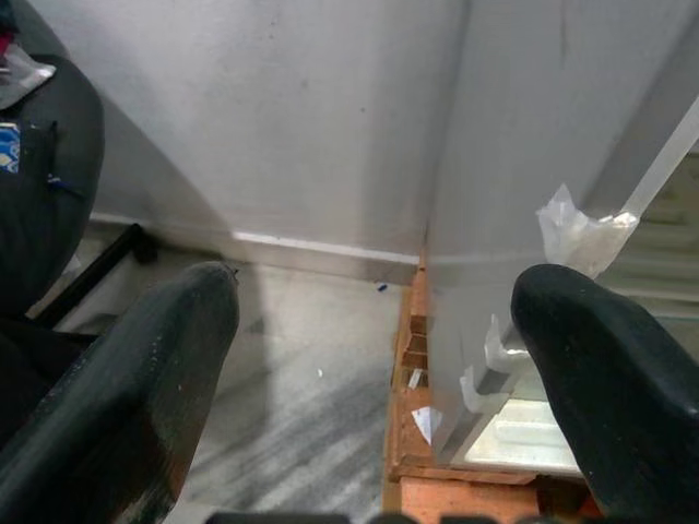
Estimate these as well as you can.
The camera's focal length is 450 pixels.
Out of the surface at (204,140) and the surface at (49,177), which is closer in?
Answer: surface at (49,177)
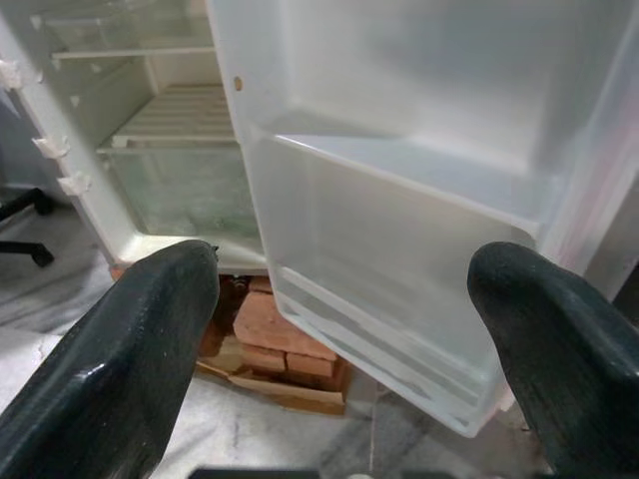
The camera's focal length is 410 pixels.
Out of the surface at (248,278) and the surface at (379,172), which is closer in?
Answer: surface at (379,172)
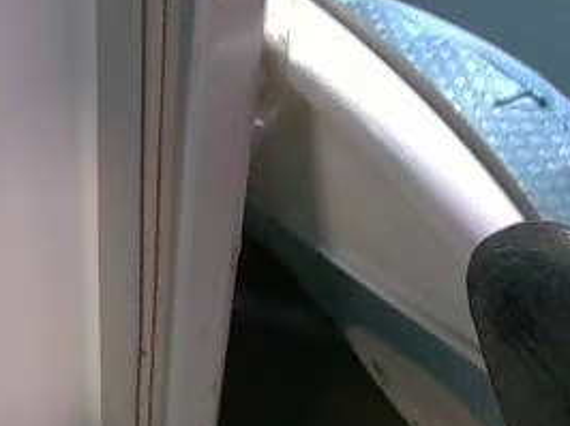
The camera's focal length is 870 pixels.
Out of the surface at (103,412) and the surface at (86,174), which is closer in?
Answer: surface at (86,174)
